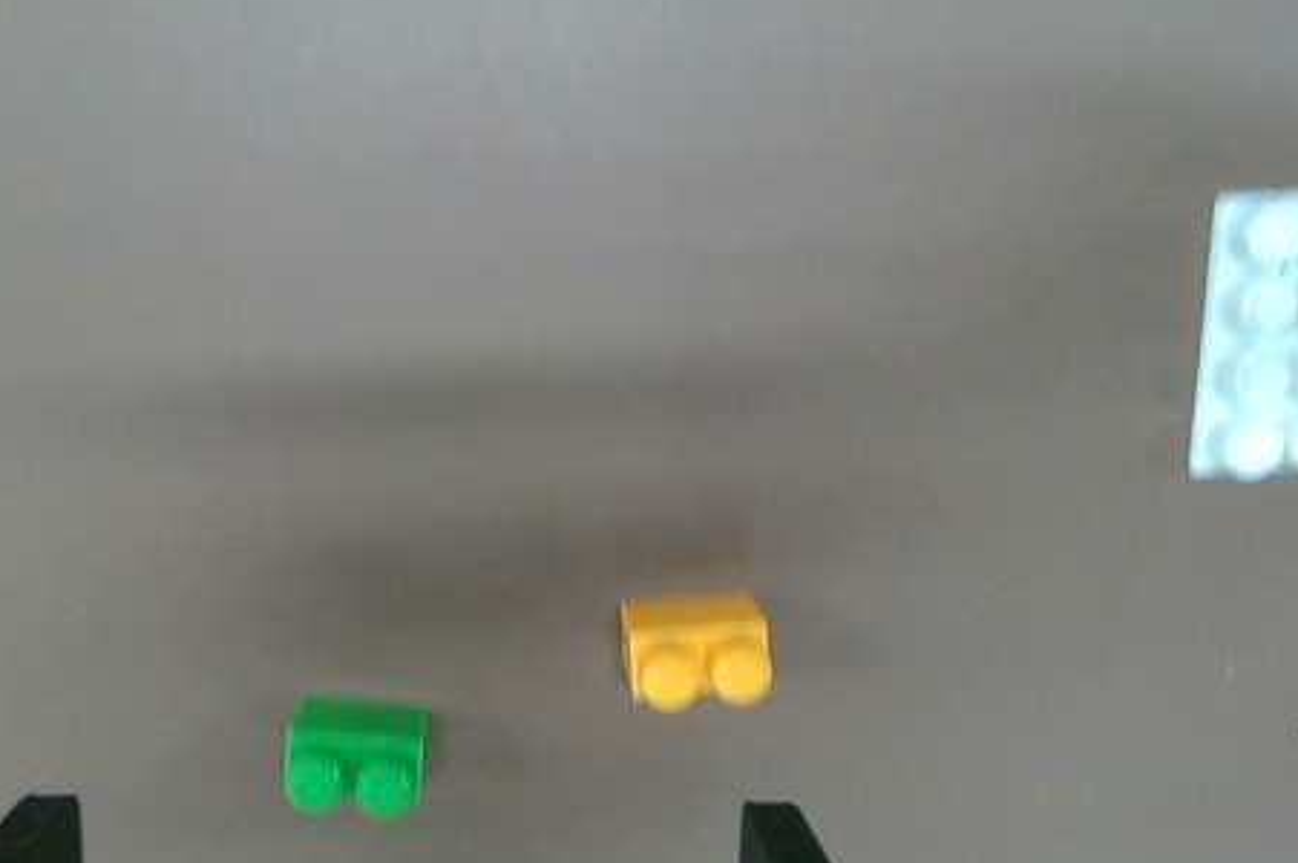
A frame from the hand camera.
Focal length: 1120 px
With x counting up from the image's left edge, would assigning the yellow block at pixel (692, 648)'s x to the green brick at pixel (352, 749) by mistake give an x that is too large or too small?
too large
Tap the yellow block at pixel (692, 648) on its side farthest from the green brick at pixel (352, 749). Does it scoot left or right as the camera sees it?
left
